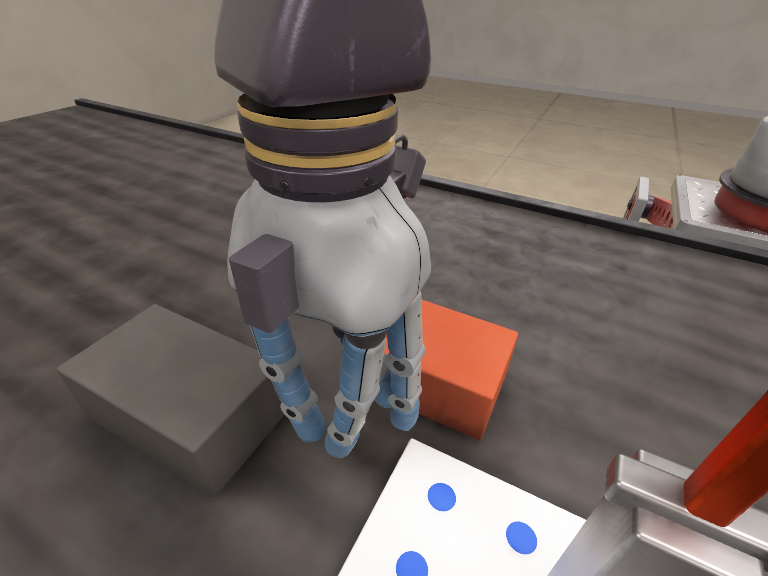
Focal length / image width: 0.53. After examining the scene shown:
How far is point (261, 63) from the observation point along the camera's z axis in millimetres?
118

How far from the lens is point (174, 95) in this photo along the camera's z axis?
3.369 meters

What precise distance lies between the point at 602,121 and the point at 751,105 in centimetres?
198.5

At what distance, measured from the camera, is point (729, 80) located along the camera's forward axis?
4545mm

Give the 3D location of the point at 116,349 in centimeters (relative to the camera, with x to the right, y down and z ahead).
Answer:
(-19.1, 4.4, 29.7)

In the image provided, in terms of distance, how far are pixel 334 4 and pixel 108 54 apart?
3650 mm

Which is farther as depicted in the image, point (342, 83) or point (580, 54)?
point (580, 54)

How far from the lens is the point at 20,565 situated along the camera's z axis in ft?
0.781

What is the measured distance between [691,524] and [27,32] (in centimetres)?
354.0

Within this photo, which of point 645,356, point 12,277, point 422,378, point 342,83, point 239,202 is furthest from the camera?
point 12,277

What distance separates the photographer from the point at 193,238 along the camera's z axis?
523mm

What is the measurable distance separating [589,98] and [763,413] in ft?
18.708

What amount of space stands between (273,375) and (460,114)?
438.1cm

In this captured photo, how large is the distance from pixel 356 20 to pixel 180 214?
0.529 meters

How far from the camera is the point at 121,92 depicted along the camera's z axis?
9.848 feet

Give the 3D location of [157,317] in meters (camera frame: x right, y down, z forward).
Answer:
(-0.176, 0.023, 0.325)

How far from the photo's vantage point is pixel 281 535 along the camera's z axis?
0.254 metres

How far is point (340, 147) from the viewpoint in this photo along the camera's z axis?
13.9 cm

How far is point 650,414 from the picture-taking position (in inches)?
13.02

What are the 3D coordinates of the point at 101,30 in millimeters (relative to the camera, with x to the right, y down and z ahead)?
(-1878, -1711, 2772)

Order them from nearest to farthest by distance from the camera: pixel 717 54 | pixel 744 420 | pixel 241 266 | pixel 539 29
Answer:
pixel 744 420
pixel 241 266
pixel 717 54
pixel 539 29

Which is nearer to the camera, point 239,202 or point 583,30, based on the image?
point 239,202

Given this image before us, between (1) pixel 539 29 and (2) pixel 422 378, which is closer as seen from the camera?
(2) pixel 422 378
